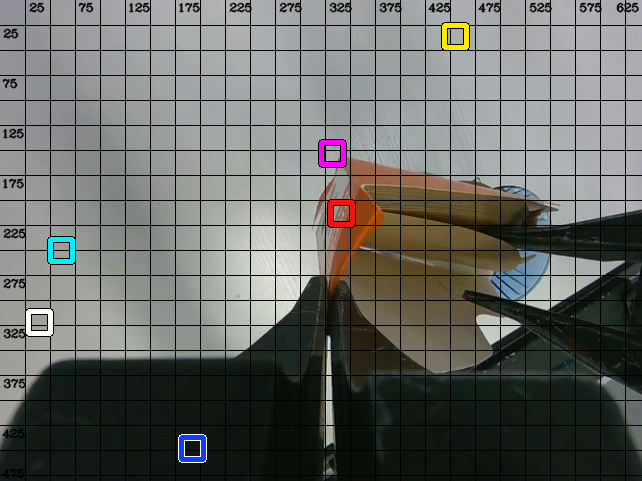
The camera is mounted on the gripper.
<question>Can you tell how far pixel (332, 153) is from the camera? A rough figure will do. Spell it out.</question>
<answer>Seventeen inches</answer>
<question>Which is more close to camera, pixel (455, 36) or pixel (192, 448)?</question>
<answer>Pixel (192, 448)</answer>
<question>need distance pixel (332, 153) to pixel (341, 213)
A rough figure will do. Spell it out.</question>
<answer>Eleven inches</answer>
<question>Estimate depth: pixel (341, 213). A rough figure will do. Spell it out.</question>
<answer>Six inches</answer>
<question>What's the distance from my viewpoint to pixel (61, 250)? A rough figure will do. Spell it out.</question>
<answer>Fifteen inches</answer>
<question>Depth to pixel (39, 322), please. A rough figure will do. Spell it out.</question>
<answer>Fifteen inches</answer>
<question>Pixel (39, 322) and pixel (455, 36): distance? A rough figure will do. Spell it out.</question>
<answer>Twenty inches</answer>
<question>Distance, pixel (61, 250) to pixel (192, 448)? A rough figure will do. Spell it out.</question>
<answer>Sixteen inches</answer>
